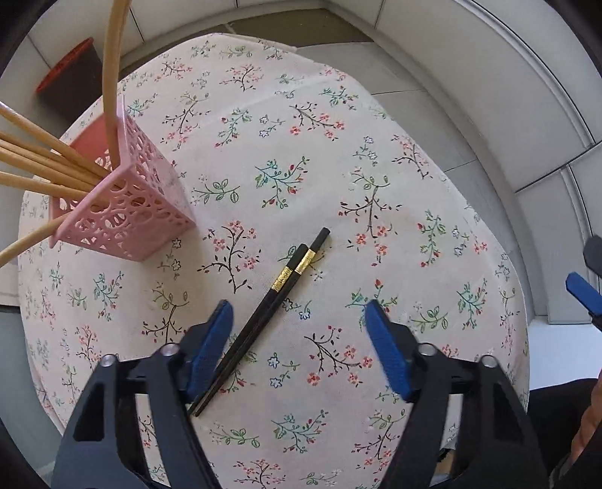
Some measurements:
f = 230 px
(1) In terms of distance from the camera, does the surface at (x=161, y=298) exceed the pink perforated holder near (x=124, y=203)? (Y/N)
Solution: Y
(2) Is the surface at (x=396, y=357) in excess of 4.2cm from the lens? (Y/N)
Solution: Y
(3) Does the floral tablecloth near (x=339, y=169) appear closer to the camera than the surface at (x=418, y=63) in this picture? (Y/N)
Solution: Y
